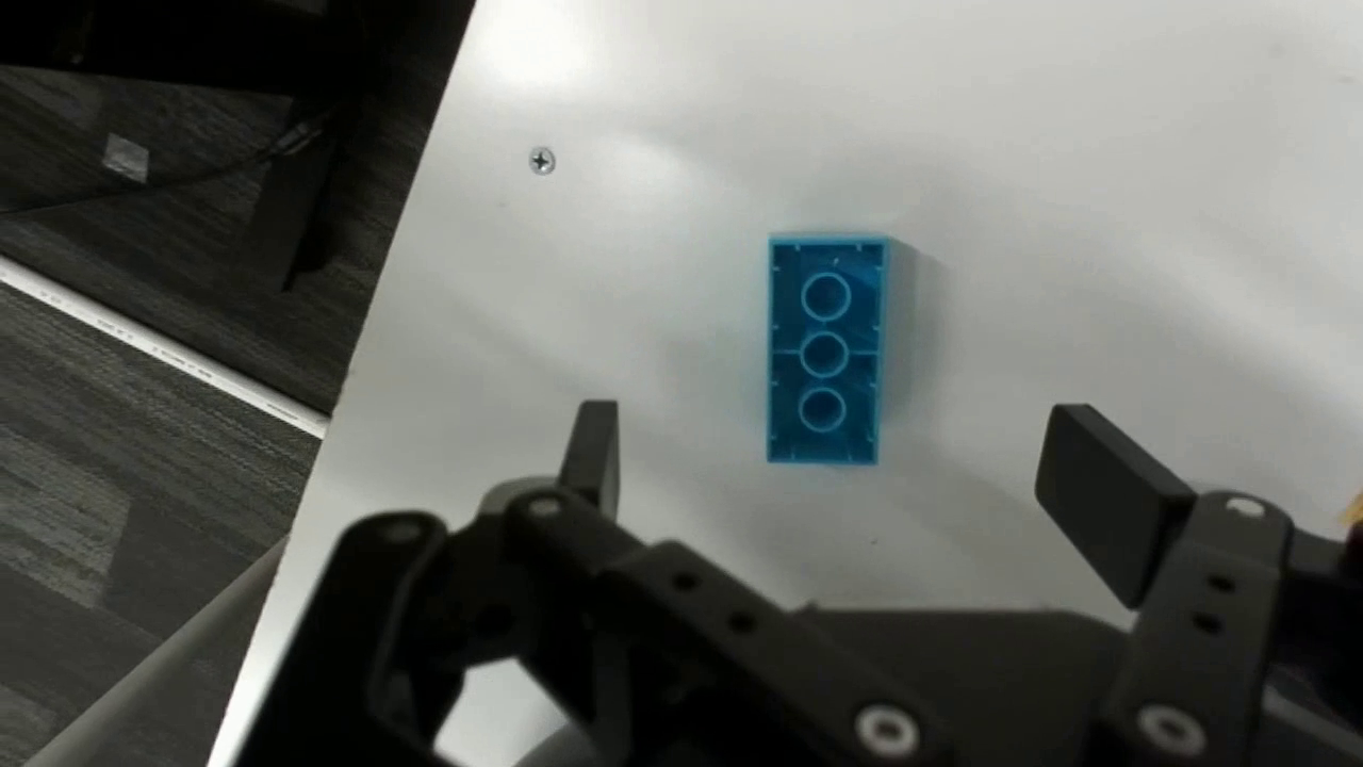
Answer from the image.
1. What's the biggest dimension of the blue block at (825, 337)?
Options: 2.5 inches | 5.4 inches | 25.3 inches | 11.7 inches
2.5 inches
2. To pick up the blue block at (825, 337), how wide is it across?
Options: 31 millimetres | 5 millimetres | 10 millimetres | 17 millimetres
31 millimetres
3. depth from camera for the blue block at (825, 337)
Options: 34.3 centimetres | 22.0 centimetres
22.0 centimetres
